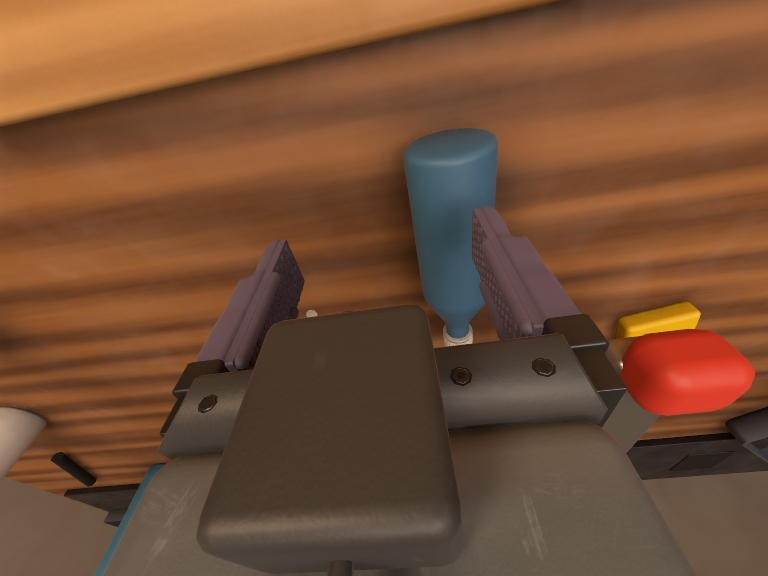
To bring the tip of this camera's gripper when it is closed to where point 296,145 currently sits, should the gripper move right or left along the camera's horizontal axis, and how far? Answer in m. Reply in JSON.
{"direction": "left", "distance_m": 0.054}

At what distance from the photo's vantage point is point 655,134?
0.629 feet

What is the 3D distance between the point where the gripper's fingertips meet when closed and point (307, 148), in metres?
0.09

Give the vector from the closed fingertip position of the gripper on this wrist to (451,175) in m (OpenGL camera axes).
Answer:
(0.036, 0.036, 0.002)

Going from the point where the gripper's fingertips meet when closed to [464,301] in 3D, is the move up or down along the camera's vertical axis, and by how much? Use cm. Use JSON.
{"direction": "down", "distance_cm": 3.0}

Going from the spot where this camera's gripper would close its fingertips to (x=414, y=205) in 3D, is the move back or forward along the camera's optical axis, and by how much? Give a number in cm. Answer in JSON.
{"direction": "forward", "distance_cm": 2.4}

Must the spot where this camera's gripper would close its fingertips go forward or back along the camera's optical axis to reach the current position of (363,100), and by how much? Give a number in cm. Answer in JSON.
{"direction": "forward", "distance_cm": 2.0}

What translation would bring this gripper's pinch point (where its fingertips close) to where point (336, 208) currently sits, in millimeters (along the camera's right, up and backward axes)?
(-33, 37, -64)

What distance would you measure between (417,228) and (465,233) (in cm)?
3.1

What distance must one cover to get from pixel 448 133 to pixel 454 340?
0.16 meters

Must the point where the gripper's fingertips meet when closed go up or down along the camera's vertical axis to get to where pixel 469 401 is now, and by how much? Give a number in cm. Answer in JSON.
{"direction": "down", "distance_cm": 4.5}

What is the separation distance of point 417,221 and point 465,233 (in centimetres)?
3.0

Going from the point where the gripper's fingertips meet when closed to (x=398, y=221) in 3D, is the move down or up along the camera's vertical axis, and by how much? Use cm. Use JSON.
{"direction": "up", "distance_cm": 2.9}

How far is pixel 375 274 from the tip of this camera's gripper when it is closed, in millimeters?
106

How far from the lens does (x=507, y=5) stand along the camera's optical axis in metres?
0.14

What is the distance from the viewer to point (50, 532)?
3.083ft

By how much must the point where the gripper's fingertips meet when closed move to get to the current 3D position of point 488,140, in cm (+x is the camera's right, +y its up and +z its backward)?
(5.6, 5.6, 0.0)

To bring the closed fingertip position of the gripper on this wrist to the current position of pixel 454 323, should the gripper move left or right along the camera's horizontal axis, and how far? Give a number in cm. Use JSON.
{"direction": "right", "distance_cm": 5.8}

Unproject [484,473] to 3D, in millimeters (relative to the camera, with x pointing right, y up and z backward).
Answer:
(17, -32, -52)

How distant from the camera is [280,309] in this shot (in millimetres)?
135
